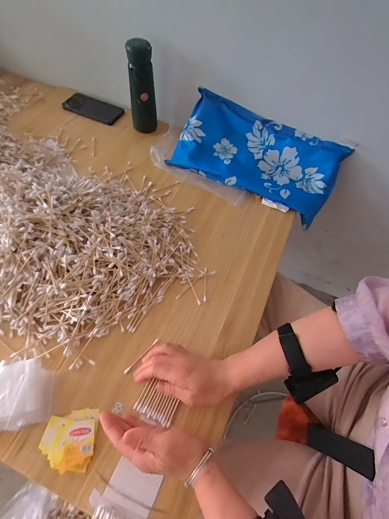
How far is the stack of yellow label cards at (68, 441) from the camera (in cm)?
36.0
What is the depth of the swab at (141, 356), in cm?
42.6
